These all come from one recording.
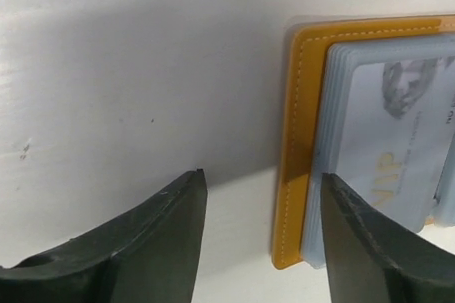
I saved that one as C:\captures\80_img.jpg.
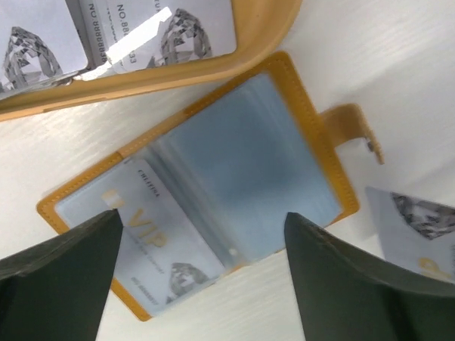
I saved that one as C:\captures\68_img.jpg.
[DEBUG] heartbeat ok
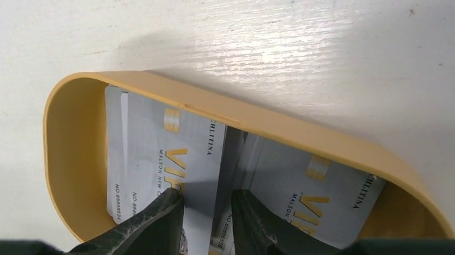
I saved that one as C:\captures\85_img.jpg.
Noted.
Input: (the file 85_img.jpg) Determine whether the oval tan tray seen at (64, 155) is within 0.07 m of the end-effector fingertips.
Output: no
